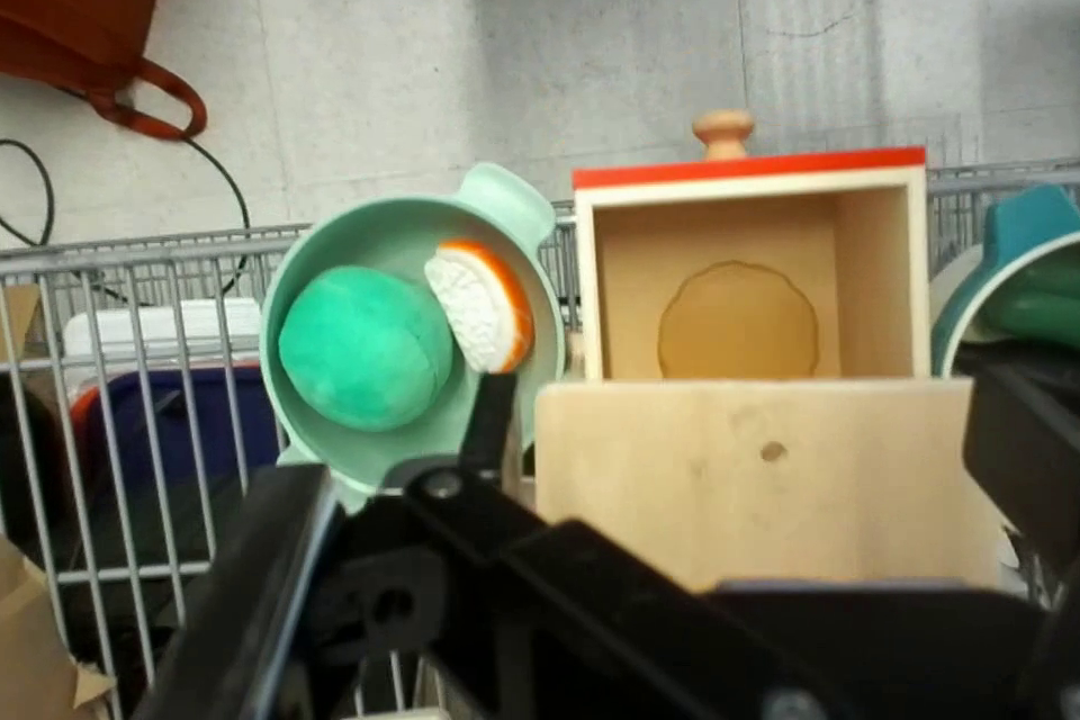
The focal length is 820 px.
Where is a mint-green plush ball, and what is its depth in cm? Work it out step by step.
Position in the image: (362, 330)
Edge pixels: (286, 318), (445, 381)
Size in the image = √((445 − 286)² + (381 − 318)²) = 171 px
Physical size ≈ 6.5 cm
Distance from the camera = focal length × physical size ÷ size in the image = 820 × 6.5 ÷ 171 = 31.2 cm
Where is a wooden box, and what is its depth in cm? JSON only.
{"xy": [753, 254], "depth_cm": 34.4}
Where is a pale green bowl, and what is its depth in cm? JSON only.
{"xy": [383, 237], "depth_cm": 33.4}
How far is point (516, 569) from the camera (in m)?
0.089
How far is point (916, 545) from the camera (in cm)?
26.4
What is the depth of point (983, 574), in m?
0.265
